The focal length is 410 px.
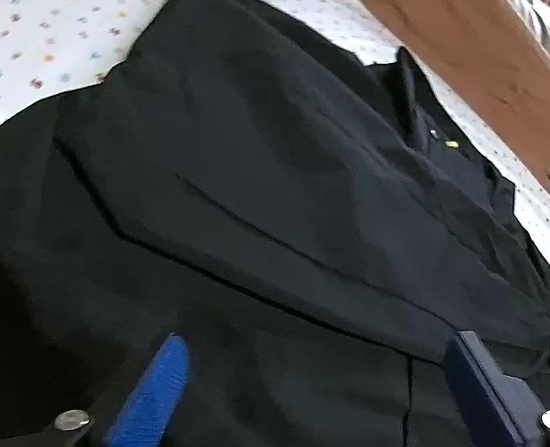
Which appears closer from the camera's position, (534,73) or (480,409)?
(480,409)

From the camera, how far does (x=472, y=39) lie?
56.5cm

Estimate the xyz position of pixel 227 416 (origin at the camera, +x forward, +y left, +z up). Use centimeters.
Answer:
(16.3, 2.2, -8.2)

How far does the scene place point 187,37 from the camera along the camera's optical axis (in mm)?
266

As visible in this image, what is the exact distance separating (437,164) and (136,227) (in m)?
0.308

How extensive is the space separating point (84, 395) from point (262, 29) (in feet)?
0.962

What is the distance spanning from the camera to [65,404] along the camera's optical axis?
0.127m

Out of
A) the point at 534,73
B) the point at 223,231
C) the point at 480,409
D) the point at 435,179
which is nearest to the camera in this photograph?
the point at 480,409

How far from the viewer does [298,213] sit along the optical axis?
24.1 cm

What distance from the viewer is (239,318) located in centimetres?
19.6

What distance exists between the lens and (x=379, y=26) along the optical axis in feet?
1.725

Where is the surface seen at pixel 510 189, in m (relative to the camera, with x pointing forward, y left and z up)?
(0.444, -0.286, 0.043)

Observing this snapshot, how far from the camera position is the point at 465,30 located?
55.9cm

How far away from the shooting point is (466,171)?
41.8 centimetres

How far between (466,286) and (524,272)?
14.1cm

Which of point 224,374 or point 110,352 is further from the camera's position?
point 224,374

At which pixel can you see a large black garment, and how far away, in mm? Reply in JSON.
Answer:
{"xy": [243, 196], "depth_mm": 225}

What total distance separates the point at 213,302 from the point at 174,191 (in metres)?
0.057
